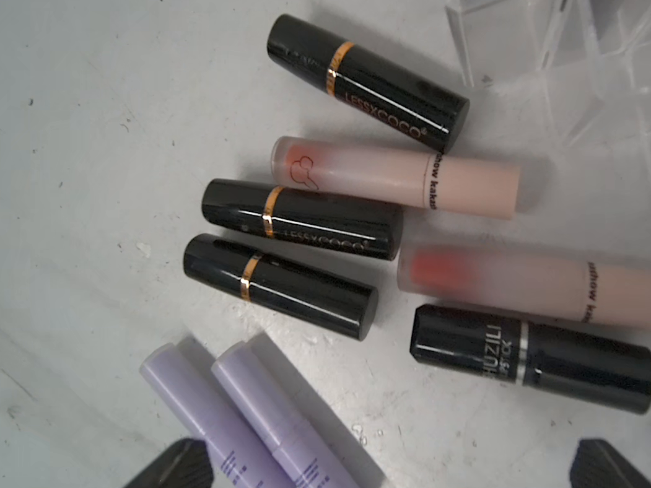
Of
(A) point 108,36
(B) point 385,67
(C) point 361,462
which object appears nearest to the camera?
(B) point 385,67

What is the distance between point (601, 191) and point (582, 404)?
0.071 m

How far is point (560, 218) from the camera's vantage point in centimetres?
13.7

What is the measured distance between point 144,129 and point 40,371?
0.426 feet

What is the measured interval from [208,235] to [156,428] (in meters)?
0.094

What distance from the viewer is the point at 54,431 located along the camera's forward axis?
240 mm

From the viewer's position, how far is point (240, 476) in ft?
0.579

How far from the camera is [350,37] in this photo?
0.165m

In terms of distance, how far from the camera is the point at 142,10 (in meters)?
0.206

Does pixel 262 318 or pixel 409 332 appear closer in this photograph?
pixel 409 332

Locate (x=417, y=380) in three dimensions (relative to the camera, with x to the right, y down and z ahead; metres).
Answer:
(0.037, 0.050, 0.162)

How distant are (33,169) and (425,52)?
206mm

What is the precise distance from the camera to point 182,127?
200mm

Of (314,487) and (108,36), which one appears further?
(108,36)

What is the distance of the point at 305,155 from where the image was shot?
6.22 inches

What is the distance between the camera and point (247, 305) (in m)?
0.191

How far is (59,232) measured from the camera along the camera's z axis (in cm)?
23.2

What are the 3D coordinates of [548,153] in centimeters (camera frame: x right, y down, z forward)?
(8.0, -3.0, 13.7)

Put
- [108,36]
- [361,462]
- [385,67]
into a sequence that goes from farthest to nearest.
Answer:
[108,36] > [361,462] > [385,67]

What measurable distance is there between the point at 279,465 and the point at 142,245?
112 millimetres

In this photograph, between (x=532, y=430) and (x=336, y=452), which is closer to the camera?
(x=532, y=430)

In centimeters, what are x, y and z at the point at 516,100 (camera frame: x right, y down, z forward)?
(7.0, -4.9, 14.1)

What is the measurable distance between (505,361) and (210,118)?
6.07 inches
